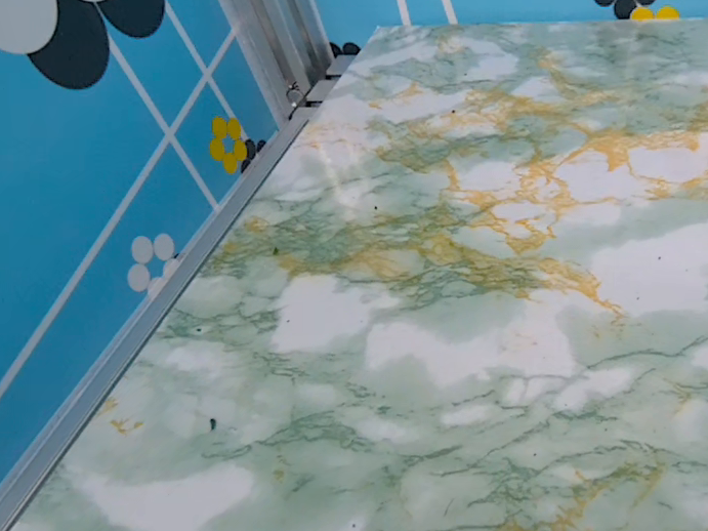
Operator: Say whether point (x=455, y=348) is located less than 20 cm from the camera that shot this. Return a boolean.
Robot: false
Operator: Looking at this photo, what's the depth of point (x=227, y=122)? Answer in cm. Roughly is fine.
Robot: Close to 47 cm.
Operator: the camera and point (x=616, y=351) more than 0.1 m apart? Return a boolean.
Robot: true
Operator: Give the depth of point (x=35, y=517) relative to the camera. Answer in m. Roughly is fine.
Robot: 0.28 m or so.
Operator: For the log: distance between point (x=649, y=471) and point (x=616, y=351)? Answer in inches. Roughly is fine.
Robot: About 2 in apart.
